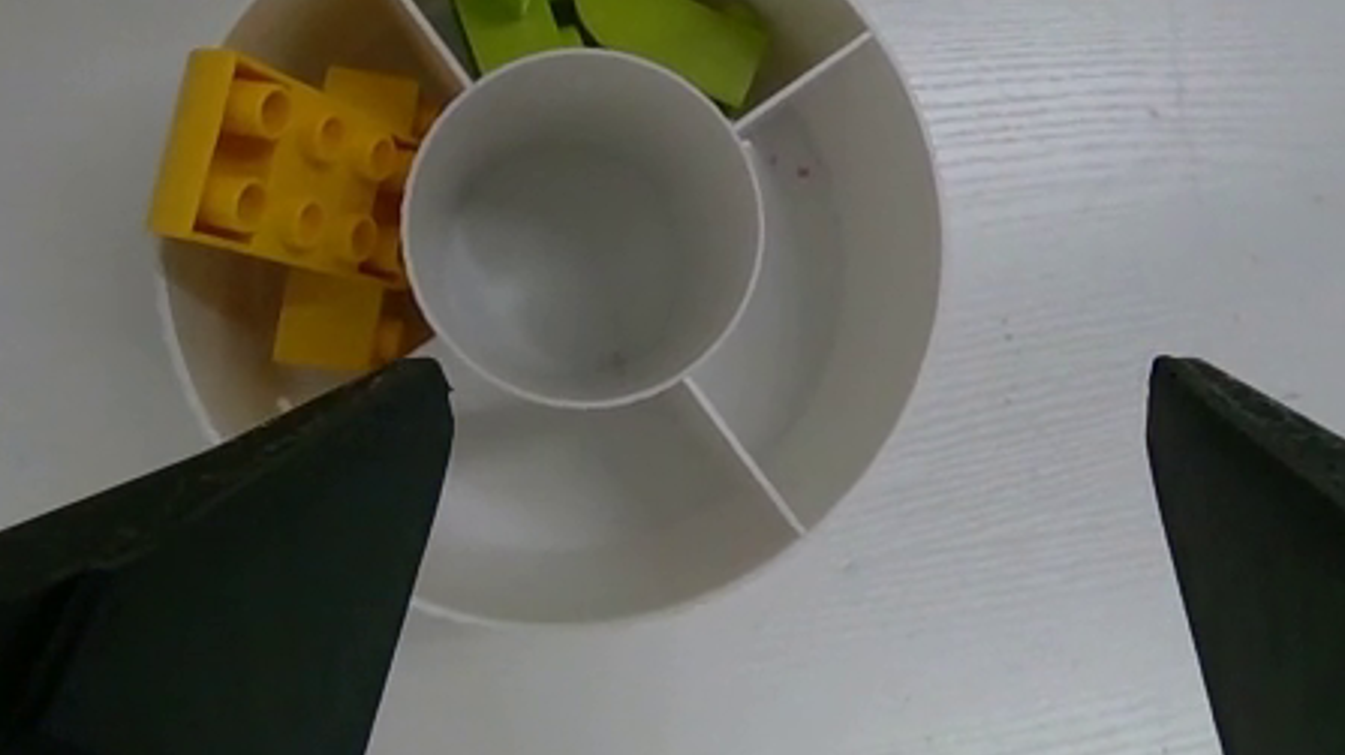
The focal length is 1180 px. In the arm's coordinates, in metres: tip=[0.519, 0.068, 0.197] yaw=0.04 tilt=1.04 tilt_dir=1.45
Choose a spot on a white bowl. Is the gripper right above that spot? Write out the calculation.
White bowl: pixel (603, 500)
Spot straight below the gripper: (643, 395)
Offset right in the image: about -0.010 m
Offset up in the image: about -0.029 m
Image right, in the arm's axes = (cos(yaw), sin(yaw)) = (cos(0.04), sin(0.04)) = (0.999, 0.040)
Image up, in the arm's axes = (-sin(yaw), cos(yaw)) = (-0.040, 0.999)
Move = offset right * image right + offset up * image up = -0.010 * (0.999, 0.040) + (-0.029) * (-0.040, 0.999) = (-0.009, -0.029) m
New position = tip + move = (0.519, 0.068) + (-0.009, -0.029) = (0.510, 0.039) m
Length of the move = sqrt((-0.009)^2 + (-0.029)^2) = 0.030 m
Lined up (within 0.02 m)? 0.030 >= 0.02, so no
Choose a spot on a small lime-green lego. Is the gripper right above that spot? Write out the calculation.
Small lime-green lego: pixel (651, 19)
Spot straight below the gripper: (643, 395)
Offset right in the image: about -0.006 m
Offset up in the image: about 0.082 m
Image right, in the arm's axes = (cos(yaw), sin(yaw)) = (cos(0.04), sin(0.04)) = (0.999, 0.040)
Image up, in the arm's axes = (-sin(yaw), cos(yaw)) = (-0.040, 0.999)
Move = offset right * image right + offset up * image up = -0.006 * (0.999, 0.040) + 0.082 * (-0.040, 0.999) = (-0.009, 0.082) m
New position = tip + move = (0.519, 0.068) + (-0.009, 0.082) = (0.510, 0.150) m
Length of the move = sqrt((-0.009)^2 + 0.082^2) = 0.082 m
Lined up (within 0.02 m)? 0.082 >= 0.02, so no
